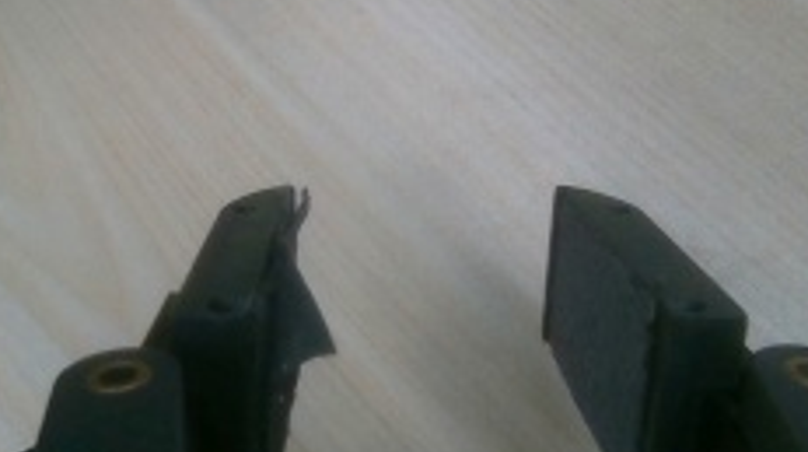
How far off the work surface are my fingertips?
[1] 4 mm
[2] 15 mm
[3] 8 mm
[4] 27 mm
4
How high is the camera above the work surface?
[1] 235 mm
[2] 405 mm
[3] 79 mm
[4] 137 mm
4
